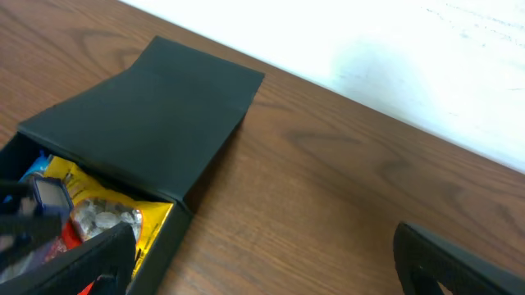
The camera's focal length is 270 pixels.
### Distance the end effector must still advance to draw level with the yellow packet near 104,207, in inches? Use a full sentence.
Looking down the gripper's axis, the fingertips are behind the yellow packet near 104,207 by 6.0 in.

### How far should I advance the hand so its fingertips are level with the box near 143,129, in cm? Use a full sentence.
To be level with the box near 143,129, the gripper must still advance 22.7 cm.

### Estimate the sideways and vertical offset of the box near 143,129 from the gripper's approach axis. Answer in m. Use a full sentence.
To line the gripper up with the box near 143,129 in its own frame, it should move 0.143 m to the left and 0.044 m down.

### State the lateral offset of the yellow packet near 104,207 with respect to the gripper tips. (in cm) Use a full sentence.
The left/right displacement of the yellow packet near 104,207 relative to the tool tip is 16.3 cm to the left.

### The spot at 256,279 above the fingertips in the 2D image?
No.

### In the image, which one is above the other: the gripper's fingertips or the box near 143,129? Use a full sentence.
The box near 143,129 appears above the gripper's fingertips in the image.

